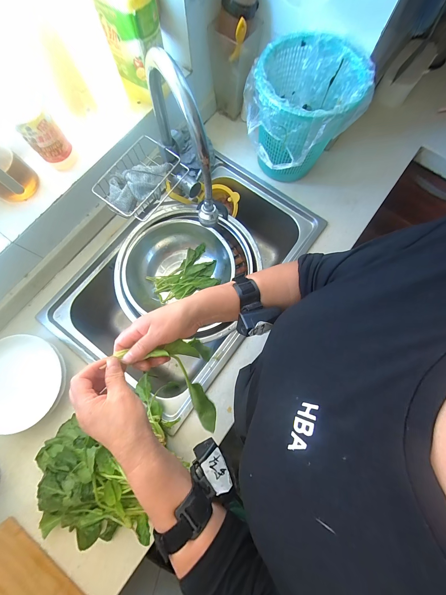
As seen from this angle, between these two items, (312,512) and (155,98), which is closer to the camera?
(312,512)

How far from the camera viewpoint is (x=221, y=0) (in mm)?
505

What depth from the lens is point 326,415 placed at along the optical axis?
0.641ft

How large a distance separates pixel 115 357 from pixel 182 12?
70.0 centimetres

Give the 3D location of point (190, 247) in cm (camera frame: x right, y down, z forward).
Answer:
(-9.9, -15.0, 69.1)

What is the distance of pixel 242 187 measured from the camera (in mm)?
683

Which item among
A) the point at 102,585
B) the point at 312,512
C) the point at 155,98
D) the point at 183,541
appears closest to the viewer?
the point at 312,512

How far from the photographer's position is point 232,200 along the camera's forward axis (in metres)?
0.669

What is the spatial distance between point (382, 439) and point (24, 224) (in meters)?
0.677

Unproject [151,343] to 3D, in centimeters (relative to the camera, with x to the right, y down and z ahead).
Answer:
(-9.5, 6.1, 30.6)

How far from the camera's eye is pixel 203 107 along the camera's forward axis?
694mm

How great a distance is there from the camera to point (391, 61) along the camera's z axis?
27.81 inches

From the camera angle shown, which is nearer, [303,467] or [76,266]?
[303,467]

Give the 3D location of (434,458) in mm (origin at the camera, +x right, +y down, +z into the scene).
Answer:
(122, 93, 132)

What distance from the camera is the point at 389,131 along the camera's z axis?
0.764 meters

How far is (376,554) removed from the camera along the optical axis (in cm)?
13.8

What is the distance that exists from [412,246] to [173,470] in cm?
34.5

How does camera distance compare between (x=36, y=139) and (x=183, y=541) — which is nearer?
(x=183, y=541)

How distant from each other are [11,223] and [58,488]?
1.755 ft

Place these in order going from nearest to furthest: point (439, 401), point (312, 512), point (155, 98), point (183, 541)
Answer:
point (439, 401) < point (312, 512) < point (183, 541) < point (155, 98)

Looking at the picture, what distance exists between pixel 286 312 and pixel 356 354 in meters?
0.121

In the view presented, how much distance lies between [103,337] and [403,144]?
47.05 inches

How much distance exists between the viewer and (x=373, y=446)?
0.158 metres
